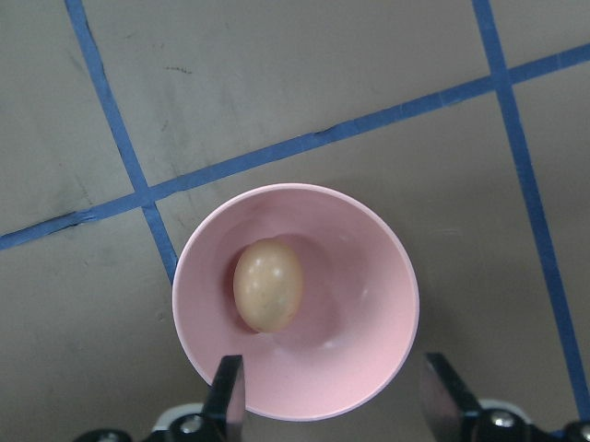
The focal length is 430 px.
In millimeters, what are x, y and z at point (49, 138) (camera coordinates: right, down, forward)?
(-169, -55, 287)

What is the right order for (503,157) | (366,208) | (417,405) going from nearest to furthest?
(366,208), (503,157), (417,405)

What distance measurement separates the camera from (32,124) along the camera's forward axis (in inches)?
11.29

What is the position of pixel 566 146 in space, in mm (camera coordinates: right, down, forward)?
(164, -45, 261)

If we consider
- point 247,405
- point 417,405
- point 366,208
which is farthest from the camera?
point 417,405

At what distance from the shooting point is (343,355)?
10.33 inches

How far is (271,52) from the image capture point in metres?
0.267

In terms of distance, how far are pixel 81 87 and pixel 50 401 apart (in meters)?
0.229

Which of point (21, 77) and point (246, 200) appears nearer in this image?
point (246, 200)

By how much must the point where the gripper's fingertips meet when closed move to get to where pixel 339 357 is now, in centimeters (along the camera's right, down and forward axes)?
(1.3, 2.6, 10.3)

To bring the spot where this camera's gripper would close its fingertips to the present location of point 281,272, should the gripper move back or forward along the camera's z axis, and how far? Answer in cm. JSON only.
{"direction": "forward", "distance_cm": 9.3}

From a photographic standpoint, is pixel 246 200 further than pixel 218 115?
No

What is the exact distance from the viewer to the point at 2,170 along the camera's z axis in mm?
293

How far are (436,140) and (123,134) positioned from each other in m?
0.203

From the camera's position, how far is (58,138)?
0.287 m

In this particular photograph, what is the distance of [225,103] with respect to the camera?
0.899 feet

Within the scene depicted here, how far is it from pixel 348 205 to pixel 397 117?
0.078m

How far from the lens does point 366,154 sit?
27.1 cm

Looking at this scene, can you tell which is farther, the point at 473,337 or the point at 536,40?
the point at 473,337

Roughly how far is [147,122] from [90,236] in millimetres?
89

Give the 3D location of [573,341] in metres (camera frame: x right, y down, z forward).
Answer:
(0.180, 0.079, 0.278)

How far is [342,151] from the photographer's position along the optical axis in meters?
0.272

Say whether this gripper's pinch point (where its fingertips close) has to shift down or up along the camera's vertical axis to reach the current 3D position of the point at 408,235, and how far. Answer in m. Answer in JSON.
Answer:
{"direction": "up", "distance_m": 0.049}

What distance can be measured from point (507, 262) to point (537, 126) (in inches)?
3.42

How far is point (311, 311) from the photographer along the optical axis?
282 mm

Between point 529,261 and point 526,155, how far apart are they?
0.221 ft

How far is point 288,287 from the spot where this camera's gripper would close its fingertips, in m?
0.097
